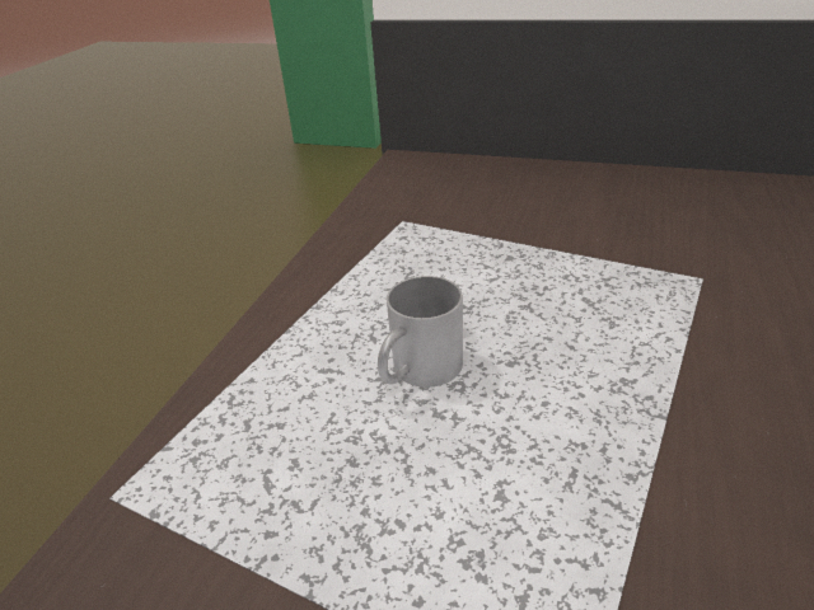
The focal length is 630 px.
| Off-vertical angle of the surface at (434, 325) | 0 deg |
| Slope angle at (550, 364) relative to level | 0 deg |
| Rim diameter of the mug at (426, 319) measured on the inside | 7 centimetres |
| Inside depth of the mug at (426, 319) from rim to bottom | 8 centimetres |
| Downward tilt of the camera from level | 35 deg |
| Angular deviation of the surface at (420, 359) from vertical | 1 deg |
